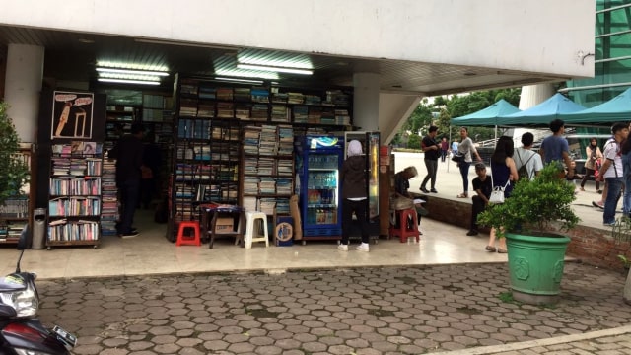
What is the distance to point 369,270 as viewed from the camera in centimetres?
656

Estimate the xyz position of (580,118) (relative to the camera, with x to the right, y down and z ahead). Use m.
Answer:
(6.25, -1.38, 12.13)

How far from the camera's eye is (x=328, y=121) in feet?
29.3

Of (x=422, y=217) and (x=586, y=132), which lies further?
(x=586, y=132)

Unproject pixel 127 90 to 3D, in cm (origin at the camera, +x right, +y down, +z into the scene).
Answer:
(-459, -213, 1255)

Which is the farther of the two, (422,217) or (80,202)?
(422,217)

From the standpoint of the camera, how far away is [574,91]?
67.4 feet

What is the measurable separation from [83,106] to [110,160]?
3.45 feet

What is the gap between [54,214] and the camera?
6.86 meters

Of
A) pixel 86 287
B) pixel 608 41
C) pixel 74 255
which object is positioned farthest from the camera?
pixel 608 41

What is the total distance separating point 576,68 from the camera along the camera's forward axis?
7551 mm

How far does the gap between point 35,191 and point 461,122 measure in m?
11.6

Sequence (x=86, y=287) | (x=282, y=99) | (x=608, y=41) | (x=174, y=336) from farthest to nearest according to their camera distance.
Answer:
(x=608, y=41) > (x=282, y=99) > (x=86, y=287) > (x=174, y=336)

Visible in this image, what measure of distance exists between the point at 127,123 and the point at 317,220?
21.5 feet

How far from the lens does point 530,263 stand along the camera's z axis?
518 cm

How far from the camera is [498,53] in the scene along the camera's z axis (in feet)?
23.6

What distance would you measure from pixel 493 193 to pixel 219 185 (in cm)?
421

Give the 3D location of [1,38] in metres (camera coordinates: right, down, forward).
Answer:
(-4.13, -1.82, 6.76)

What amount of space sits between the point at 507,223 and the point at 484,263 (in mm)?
1906

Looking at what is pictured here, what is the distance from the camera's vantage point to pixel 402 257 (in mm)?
7250

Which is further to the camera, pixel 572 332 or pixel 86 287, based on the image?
pixel 86 287

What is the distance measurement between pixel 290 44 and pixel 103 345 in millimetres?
3993

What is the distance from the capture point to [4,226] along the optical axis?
22.0 feet
